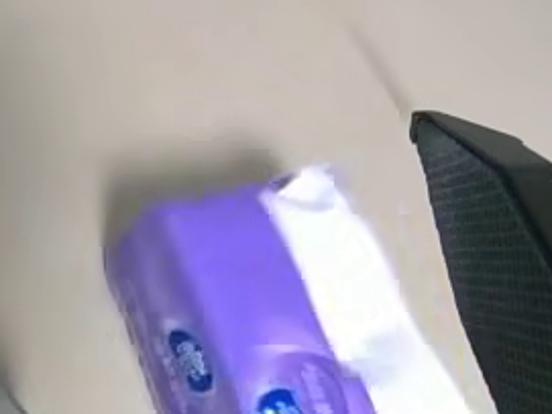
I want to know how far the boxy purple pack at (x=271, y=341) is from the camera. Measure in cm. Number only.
30.3
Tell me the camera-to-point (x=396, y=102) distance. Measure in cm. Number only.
49.2
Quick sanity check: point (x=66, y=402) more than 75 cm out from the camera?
No.
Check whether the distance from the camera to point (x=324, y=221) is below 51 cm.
Yes.
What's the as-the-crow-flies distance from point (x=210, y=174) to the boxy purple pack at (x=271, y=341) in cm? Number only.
12.2
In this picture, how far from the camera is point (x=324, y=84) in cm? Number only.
46.6
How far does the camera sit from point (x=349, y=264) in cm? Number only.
33.1
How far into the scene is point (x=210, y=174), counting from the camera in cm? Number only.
40.2
